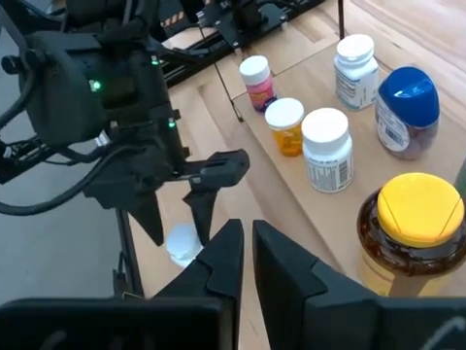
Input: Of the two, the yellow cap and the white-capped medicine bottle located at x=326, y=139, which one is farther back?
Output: white-capped medicine bottle
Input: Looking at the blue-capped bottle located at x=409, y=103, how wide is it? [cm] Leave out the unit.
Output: 6.1
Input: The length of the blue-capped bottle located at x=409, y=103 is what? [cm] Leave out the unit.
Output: 9.7
